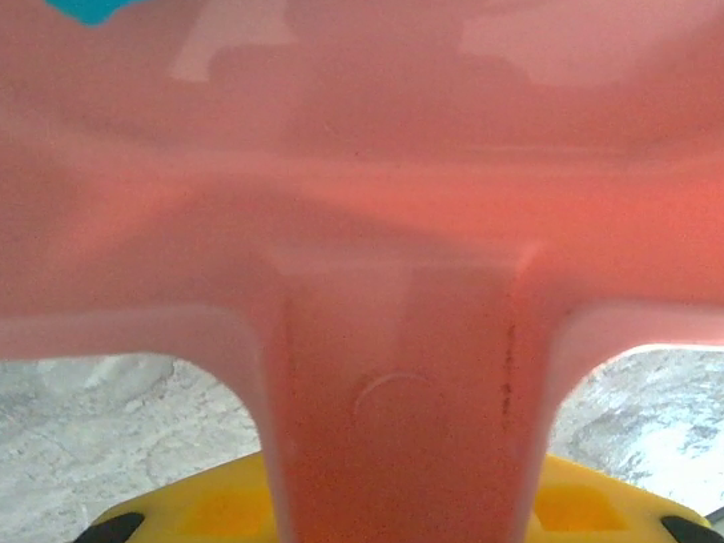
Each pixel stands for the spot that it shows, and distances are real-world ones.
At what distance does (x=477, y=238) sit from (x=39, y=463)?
0.459 ft

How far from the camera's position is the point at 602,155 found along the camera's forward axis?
6.4 centimetres

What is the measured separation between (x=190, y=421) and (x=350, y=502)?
86mm

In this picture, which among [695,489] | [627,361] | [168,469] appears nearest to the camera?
[627,361]

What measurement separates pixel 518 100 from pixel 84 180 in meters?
0.054

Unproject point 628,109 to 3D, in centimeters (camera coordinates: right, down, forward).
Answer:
(3.4, -2.1, 6.5)

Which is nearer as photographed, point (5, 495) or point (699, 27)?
point (699, 27)

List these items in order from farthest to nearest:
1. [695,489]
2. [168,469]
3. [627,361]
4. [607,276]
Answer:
[695,489] > [168,469] > [627,361] > [607,276]

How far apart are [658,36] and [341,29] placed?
0.133ft

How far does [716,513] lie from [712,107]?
20.2cm

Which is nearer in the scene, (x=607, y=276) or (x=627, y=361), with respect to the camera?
(x=607, y=276)

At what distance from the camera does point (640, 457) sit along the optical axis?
0.502 feet

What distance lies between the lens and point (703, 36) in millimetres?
63

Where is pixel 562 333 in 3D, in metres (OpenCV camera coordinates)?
(0.018, 0.006, 0.047)

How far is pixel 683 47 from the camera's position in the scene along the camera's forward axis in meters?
0.064

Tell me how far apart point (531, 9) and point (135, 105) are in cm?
5.2

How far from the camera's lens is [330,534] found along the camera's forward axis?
0.186 ft

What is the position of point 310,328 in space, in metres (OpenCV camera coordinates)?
(-0.005, 0.005, 0.051)

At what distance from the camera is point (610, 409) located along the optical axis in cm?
13.6

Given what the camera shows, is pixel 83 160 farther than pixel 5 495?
No

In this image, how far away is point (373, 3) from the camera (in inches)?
2.54

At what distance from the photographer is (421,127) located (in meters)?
0.067

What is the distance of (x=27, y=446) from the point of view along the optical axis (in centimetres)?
13.4
